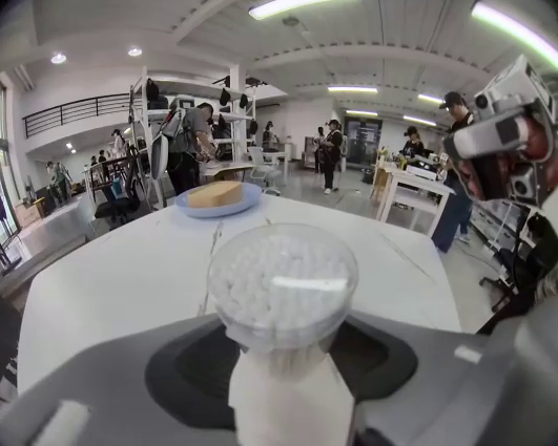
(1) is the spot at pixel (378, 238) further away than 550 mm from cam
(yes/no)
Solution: No.
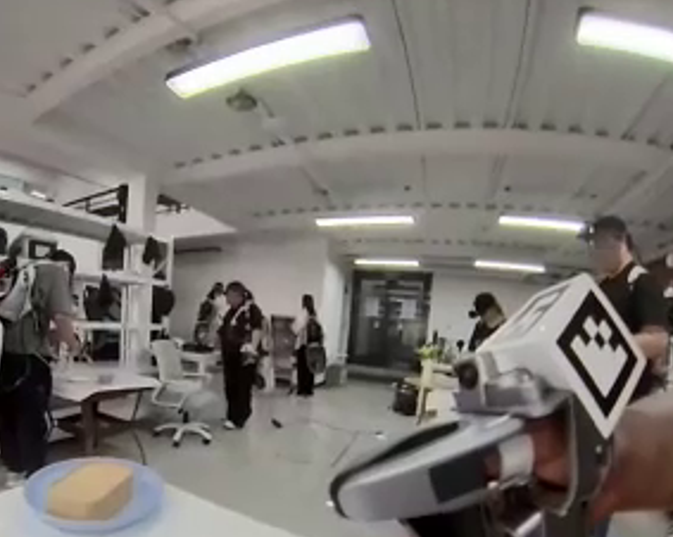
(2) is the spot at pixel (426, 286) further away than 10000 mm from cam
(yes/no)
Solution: No.
